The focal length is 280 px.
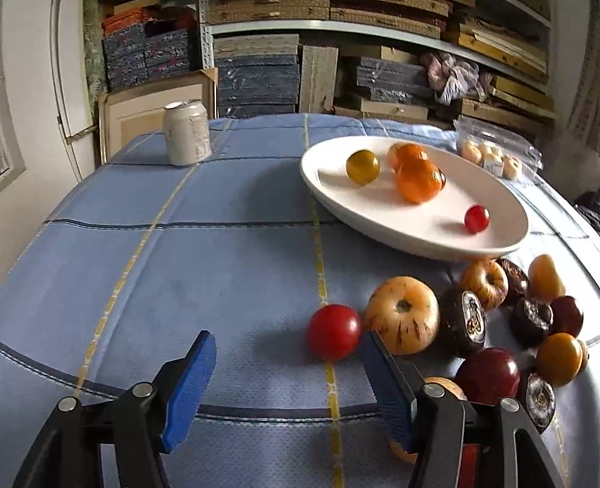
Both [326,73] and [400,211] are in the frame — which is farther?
[326,73]

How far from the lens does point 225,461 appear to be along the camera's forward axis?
10.0 centimetres

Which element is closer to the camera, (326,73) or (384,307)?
(384,307)

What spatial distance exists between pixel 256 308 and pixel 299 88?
1273 millimetres

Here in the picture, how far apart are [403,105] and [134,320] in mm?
1390

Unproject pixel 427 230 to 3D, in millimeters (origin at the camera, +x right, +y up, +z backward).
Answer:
(119, 14, -240)

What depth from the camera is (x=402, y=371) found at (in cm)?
8.0

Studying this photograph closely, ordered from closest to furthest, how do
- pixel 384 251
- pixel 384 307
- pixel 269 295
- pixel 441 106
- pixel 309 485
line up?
pixel 309 485, pixel 384 307, pixel 269 295, pixel 384 251, pixel 441 106

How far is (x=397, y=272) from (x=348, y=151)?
0.20 m

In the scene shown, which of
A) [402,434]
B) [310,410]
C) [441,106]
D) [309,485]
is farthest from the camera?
[441,106]

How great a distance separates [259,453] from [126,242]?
8.43 inches

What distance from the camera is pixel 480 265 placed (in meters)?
0.17

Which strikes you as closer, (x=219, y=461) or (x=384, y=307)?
(x=219, y=461)

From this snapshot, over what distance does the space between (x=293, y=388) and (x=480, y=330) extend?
114mm

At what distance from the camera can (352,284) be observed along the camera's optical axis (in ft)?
0.64

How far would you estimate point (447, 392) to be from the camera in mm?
66

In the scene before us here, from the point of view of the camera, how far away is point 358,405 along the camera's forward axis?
0.13 m

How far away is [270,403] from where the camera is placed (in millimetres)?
128

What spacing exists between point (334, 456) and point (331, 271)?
0.421ft

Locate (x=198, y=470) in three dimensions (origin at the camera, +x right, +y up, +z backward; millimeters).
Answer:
(-48, -109, -95)

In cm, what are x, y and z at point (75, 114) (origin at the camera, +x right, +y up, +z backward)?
(-109.2, 67.2, -92.8)

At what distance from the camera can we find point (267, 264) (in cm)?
20.9

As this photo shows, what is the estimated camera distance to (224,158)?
0.38 meters
